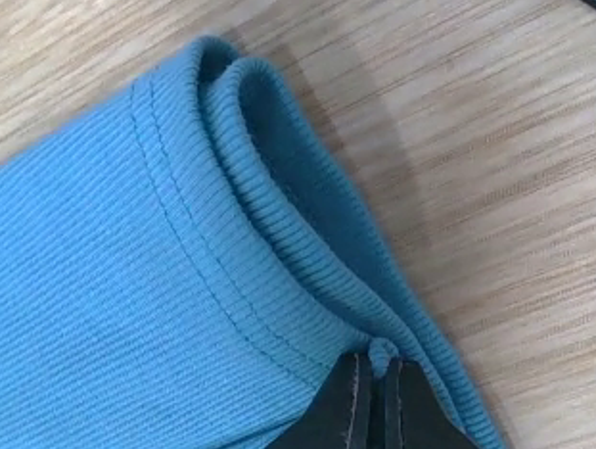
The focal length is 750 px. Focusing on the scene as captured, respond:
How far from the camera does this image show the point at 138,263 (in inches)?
6.13

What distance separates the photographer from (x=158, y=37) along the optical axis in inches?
6.08

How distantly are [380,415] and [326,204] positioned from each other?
0.046 m

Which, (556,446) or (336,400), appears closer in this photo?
(336,400)

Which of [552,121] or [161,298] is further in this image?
[161,298]

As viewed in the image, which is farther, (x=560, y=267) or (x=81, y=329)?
(x=81, y=329)

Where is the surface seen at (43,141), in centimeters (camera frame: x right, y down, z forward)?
(-5.0, -1.6, 15.7)

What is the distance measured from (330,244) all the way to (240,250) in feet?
0.058

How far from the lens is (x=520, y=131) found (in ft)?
0.445

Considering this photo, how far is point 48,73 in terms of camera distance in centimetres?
16.5

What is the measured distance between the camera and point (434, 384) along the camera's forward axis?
0.144 meters

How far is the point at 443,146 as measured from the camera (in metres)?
0.141

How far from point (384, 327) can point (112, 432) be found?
7.2cm

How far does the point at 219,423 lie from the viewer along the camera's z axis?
0.163m

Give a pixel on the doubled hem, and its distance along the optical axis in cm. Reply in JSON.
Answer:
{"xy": [382, 344], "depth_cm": 14.3}

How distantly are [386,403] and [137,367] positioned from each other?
69mm

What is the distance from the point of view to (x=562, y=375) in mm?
145

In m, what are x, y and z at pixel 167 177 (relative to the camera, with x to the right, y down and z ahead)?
(-0.024, -0.009, 0.147)
